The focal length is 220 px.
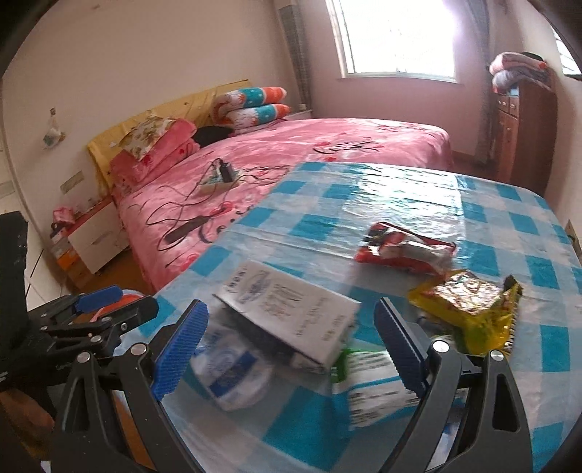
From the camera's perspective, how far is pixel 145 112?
1472mm

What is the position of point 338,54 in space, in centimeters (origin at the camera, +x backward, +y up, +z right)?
(-198.8, 226.9, 55.5)

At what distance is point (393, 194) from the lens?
0.34 meters

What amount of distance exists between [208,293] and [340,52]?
9.816ft

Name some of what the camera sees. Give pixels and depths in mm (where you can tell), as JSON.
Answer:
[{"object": "blue-checked table", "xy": [509, 226]}, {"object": "yellow wrapper", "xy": [469, 309], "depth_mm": 123}, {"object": "white printed pouch", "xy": [377, 382], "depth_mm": 114}, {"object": "red wrapper", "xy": [404, 251], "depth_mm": 206}]

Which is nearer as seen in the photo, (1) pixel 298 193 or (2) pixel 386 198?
(2) pixel 386 198

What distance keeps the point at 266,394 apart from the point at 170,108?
2336 mm

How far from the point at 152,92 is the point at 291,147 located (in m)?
1.69

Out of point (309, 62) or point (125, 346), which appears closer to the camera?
point (125, 346)

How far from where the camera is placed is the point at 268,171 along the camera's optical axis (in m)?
0.83

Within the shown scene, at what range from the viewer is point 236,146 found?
138.1 centimetres

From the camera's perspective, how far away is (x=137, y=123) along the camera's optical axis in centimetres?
144.4

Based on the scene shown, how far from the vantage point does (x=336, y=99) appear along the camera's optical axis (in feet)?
7.90

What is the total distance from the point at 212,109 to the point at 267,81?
0.99m

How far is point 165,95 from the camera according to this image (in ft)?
5.14

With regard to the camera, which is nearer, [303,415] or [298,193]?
[303,415]

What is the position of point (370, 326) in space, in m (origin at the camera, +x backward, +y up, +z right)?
(-0.178, -0.075, 0.067)

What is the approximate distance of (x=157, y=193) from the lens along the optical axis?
97.9 centimetres
